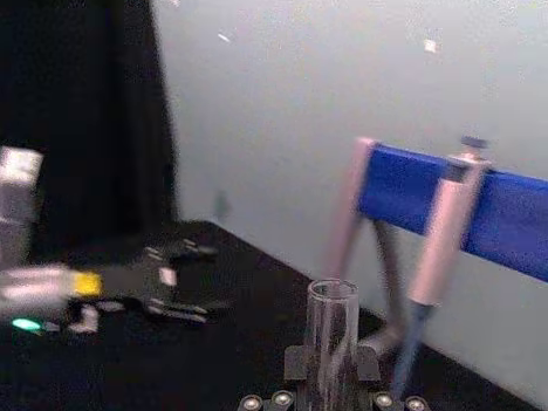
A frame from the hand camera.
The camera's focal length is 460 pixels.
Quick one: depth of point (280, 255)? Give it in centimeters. About 82.0 cm.
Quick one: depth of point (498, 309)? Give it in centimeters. About 48.3 cm.
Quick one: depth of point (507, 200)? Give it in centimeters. About 33.4 cm.
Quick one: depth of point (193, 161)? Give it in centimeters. About 101.6 cm.
